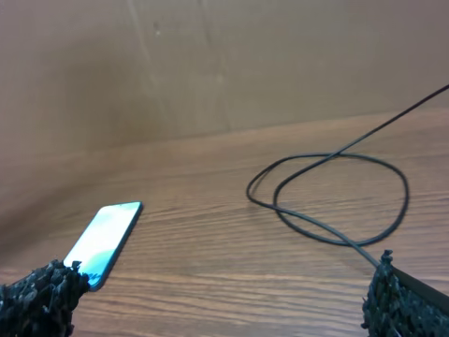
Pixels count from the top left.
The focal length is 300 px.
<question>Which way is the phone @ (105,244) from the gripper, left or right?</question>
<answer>It's left for the phone @ (105,244).</answer>
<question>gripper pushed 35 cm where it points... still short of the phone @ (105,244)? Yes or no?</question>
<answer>no</answer>
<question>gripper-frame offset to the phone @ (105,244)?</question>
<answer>You'd move 16.2 cm left, 19.0 cm down and 25.1 cm forward.</answer>
